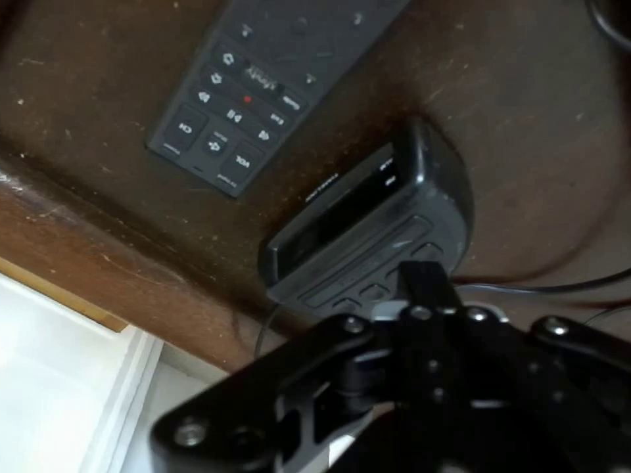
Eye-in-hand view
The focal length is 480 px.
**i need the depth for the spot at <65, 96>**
~7.8 inches

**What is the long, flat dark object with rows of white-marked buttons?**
A remote control

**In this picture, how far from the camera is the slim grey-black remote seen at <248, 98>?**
~6.8 inches

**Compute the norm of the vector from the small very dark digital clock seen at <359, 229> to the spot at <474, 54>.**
~3.1 inches

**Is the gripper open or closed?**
It looks closed

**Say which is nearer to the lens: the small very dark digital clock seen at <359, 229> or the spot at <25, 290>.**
The small very dark digital clock seen at <359, 229>

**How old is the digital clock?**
Can't tell from the photo

